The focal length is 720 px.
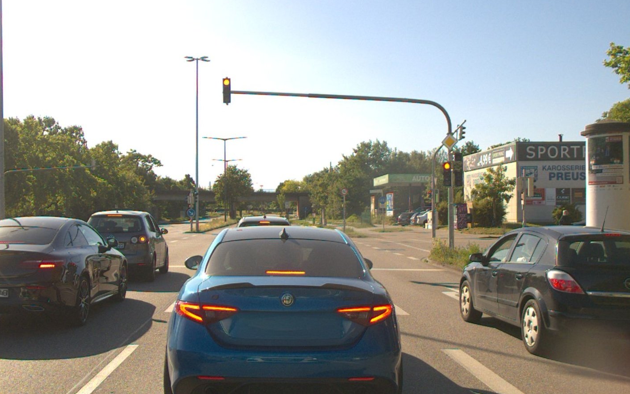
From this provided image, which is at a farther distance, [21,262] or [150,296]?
[150,296]

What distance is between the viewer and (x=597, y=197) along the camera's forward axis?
23522mm

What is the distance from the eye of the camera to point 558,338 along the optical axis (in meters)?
8.13

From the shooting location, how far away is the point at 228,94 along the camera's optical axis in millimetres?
24826

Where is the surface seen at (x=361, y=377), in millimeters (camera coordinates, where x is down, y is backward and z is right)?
(1177, -4891, 319)

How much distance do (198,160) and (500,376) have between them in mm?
55848

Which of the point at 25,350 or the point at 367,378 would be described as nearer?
the point at 367,378

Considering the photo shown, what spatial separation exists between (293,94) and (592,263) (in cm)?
1815

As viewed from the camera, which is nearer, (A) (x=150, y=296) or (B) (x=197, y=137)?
(A) (x=150, y=296)

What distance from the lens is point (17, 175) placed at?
2766 inches

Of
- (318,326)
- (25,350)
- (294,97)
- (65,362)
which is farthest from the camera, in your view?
(294,97)

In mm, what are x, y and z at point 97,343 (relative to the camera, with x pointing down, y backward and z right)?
(1654, -8358, -2578)

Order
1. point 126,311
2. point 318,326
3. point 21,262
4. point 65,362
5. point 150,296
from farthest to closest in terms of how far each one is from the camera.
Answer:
point 150,296 → point 126,311 → point 21,262 → point 65,362 → point 318,326

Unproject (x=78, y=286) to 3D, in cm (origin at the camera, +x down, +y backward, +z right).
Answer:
(111, -923, -309)

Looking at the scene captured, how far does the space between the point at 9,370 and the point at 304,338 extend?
3585mm

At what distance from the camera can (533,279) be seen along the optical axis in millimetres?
8589

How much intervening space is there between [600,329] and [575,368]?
510 mm

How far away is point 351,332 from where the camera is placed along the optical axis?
4996mm

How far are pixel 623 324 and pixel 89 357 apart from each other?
569 centimetres

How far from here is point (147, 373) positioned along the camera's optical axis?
6.87 meters

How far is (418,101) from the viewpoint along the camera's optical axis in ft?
83.7

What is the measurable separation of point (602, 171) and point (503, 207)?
3338 cm

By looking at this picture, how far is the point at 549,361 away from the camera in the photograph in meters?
7.93
